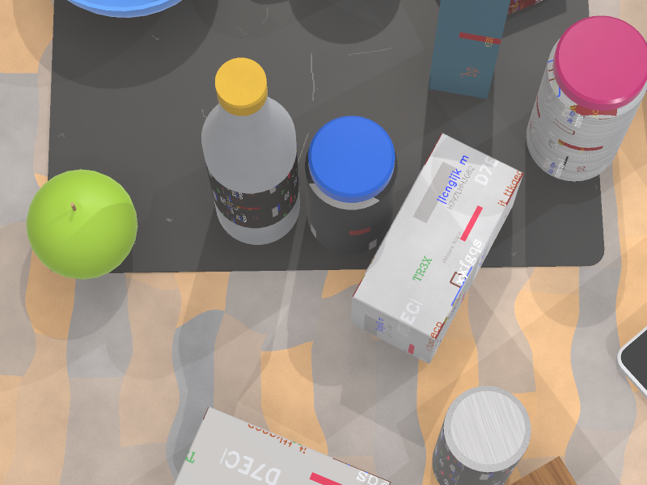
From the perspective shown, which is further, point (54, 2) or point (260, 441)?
point (54, 2)

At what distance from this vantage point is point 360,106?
3.982 feet

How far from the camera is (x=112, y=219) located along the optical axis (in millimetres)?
1125

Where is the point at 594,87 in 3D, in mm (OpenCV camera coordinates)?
(171, -98, 1055)

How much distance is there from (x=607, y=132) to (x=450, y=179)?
0.108 metres

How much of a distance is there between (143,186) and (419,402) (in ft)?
0.820

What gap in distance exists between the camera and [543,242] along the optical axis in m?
1.183

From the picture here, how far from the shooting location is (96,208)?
3.677ft

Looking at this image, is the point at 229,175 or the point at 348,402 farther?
the point at 348,402

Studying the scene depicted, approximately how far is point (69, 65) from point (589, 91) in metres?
0.394

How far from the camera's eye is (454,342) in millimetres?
1164

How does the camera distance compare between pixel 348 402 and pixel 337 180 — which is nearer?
pixel 337 180

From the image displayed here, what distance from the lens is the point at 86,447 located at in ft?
3.755

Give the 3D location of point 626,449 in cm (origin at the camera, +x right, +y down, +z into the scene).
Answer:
(20.7, 14.2, 114.2)

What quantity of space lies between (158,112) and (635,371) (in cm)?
38.6

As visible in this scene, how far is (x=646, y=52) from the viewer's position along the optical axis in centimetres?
106.2

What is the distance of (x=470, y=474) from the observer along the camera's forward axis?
40.40 inches
